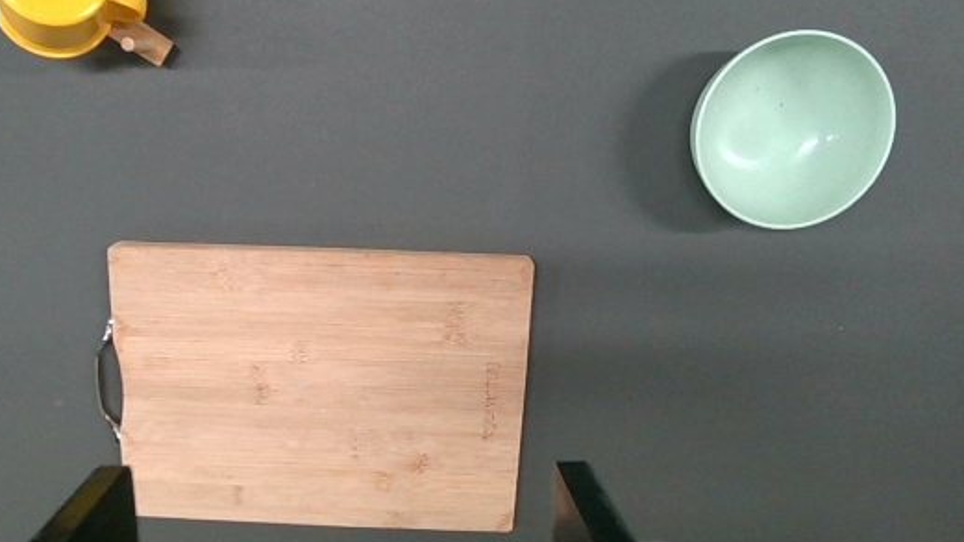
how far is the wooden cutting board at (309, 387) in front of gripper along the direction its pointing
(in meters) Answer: Around 0.407 meters.
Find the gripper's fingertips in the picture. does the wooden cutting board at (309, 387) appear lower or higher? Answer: Higher.
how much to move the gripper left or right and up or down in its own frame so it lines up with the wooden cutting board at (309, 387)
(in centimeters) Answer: Left 5.7 centimeters, down 9.3 centimeters.
